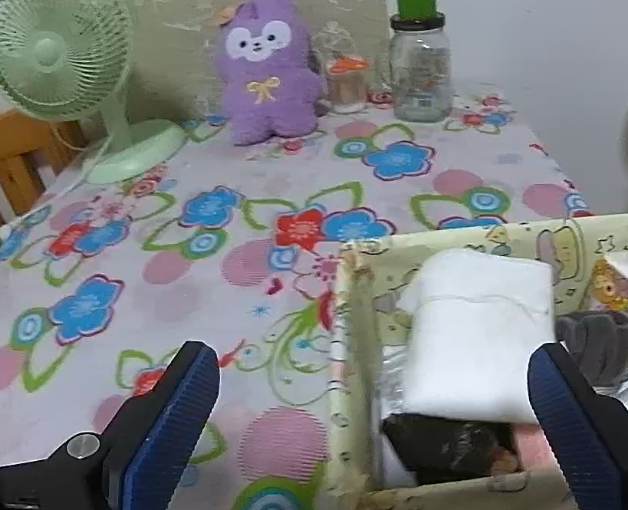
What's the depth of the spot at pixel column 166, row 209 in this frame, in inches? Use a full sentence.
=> The camera sees the spot at pixel column 166, row 209 at a depth of 21.1 inches.
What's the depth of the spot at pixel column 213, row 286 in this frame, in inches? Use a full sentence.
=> The camera sees the spot at pixel column 213, row 286 at a depth of 16.3 inches.
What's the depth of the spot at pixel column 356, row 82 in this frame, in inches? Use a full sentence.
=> The camera sees the spot at pixel column 356, row 82 at a depth of 25.1 inches.
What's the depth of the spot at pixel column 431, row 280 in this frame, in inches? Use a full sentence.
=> The camera sees the spot at pixel column 431, row 280 at a depth of 9.0 inches.
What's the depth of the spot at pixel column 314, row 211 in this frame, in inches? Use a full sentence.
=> The camera sees the spot at pixel column 314, row 211 at a depth of 18.9 inches.
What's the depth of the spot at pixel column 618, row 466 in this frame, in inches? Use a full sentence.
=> The camera sees the spot at pixel column 618, row 466 at a depth of 2.5 inches.
